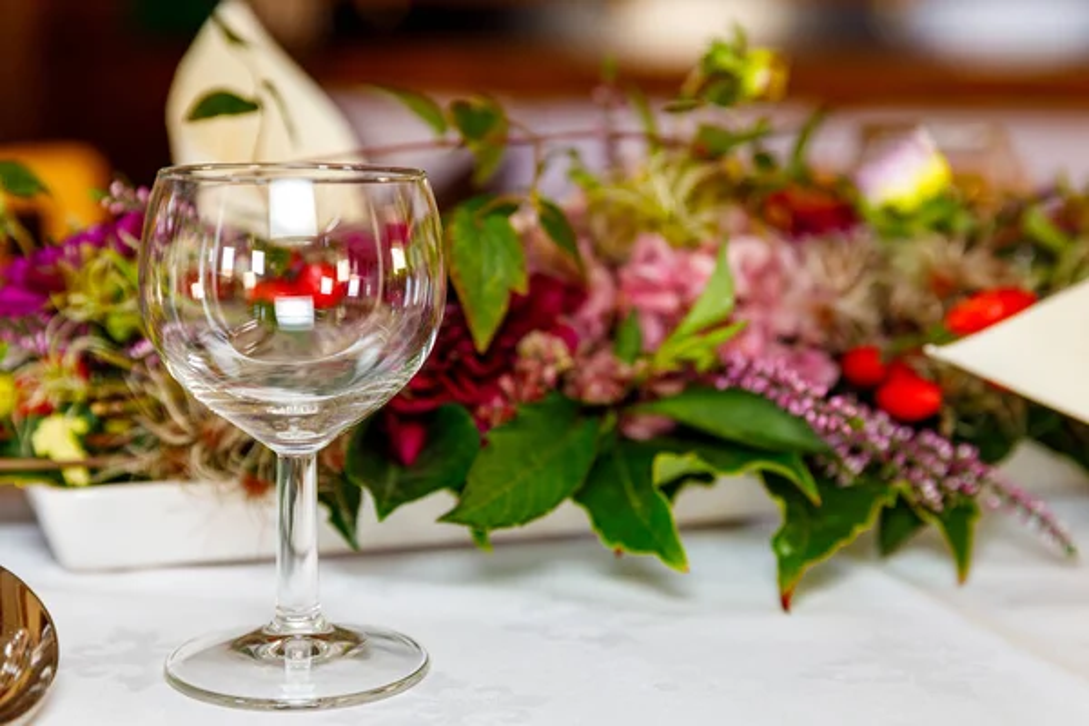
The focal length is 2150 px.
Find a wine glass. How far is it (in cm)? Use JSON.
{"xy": [293, 376], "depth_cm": 54.2}
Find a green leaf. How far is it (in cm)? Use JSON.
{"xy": [737, 420], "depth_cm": 65.5}
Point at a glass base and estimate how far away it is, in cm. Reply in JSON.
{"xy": [298, 668], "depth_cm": 55.9}
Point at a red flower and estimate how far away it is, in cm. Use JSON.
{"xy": [474, 365], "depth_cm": 65.6}
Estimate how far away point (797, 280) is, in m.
0.738
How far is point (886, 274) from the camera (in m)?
0.767
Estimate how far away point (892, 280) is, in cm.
76.3
